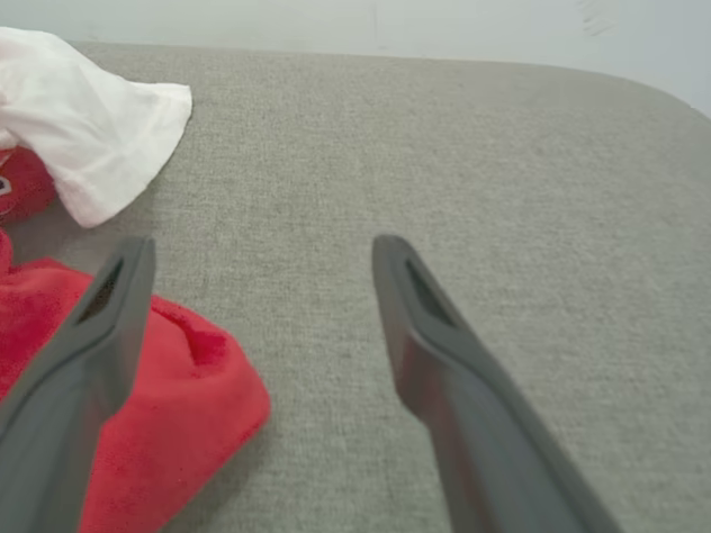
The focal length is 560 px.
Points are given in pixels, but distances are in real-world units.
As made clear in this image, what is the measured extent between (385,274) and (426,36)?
0.489m

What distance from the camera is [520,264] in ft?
0.743

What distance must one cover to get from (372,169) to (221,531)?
0.167 metres

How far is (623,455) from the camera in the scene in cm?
17.6

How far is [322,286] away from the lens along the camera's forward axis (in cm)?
19.6

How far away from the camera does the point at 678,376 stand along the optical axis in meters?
0.202

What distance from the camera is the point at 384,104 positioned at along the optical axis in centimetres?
31.0

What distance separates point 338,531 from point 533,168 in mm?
200

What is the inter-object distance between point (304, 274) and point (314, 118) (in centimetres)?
11.5

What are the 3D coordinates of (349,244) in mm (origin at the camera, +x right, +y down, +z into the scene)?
(-3, -9, 215)

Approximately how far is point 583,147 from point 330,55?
16.8 cm

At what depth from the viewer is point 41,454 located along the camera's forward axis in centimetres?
6.2

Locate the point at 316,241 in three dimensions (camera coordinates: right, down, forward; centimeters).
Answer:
(-1.5, -1.0, 21.2)

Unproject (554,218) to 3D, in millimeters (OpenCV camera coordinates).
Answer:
(84, -21, 254)

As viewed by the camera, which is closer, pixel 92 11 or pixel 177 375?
pixel 177 375

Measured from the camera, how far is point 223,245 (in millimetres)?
199

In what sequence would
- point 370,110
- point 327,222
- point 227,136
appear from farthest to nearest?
1. point 370,110
2. point 227,136
3. point 327,222

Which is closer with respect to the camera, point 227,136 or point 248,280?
point 248,280

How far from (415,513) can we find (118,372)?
0.098 metres

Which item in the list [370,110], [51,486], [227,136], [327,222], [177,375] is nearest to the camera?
[51,486]

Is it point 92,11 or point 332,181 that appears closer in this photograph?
point 332,181

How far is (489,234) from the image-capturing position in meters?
0.236

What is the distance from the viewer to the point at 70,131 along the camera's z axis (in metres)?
0.155
